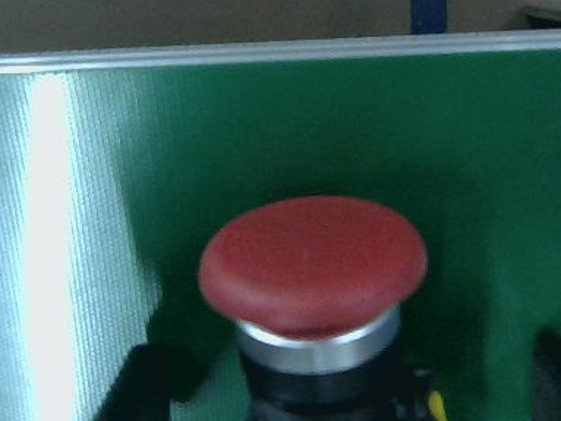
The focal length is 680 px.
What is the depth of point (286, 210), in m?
0.13
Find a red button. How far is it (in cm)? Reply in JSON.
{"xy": [308, 266], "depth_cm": 11.9}
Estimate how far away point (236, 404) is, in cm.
14.9
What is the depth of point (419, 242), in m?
0.13
